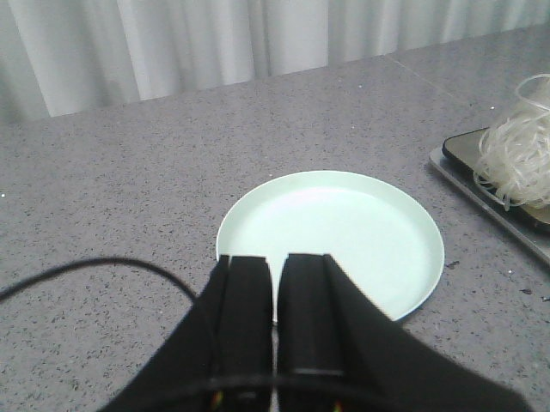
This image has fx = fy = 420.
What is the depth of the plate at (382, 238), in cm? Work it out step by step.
Real size ~ 18.1 cm
Opposite edges: (221, 225), (442, 255)
Size in pixels = sqrt((442 - 221)**2 + (255 - 225)**2) = 223 px
Distance = focal length * real size / size in pixels = 420 * 18.1 / 223 = 34.1 cm
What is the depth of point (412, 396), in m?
0.061
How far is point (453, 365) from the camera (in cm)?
6.7
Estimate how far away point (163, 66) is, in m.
0.620
